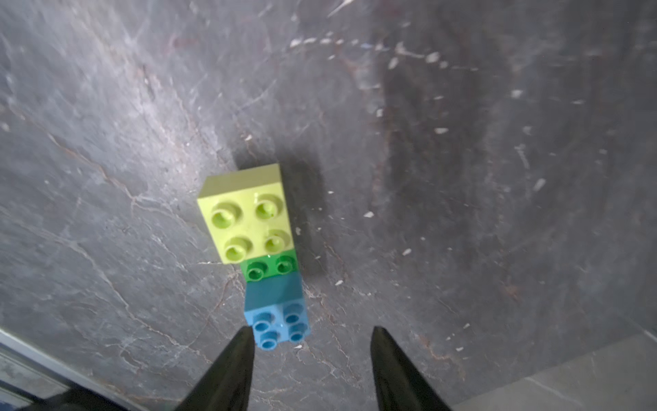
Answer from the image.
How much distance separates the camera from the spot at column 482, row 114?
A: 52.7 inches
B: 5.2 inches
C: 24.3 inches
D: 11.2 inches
B: 5.2 inches

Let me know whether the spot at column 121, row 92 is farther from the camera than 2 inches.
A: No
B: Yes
B: Yes

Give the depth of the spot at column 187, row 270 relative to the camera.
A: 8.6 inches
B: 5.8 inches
B: 5.8 inches

